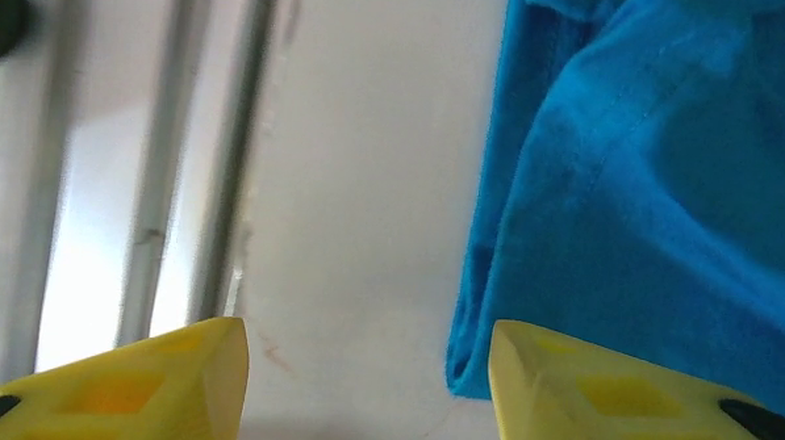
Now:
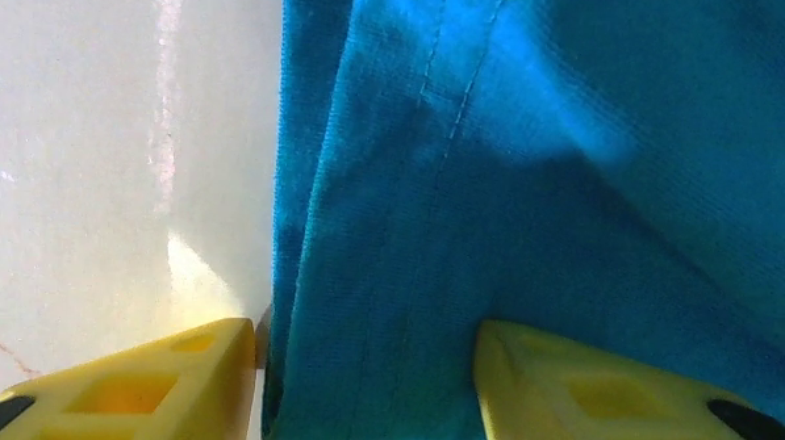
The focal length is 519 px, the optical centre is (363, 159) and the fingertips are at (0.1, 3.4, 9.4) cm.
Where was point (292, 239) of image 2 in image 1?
[482, 252]
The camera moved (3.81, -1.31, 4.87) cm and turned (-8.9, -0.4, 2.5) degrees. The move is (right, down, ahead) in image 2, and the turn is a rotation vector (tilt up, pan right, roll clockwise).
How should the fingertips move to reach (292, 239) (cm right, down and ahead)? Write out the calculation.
In image 1: (482, 252)
Lens distortion: small
Without the rotation = (482, 252) rotated by (8.9, 0.4, -2.5) degrees = (486, 165)
Disparity in x = 486 − 292 = 194 px
Pixels from centre = 486 − 363 = 123 px
Depth = (focal length × move right − pixels from centre × move ahead) ÷ disparity = (519 × 3.81 − 123 × 4.87) ÷ 194 = (1977.39 − 599.01) ÷ 194 = 1378.38 ÷ 194 = 7.1 cm
Right of the camera = (x − centre x) × depth ÷ focal length = (292 − 363) × 7.1 ÷ 519 = -1.0 cm
Down from the camera = (y − centre y) × depth ÷ focal length = (239 − 159) × 7.1 ÷ 519 = 1.1 cm
Offset = (right, down, depth) − fingertips = (-1.0, 1.1, 7.1) − (0.1, 3.4, 9.4) = (-1.1, -2.3, -2.3) cm
Between the fingers? no
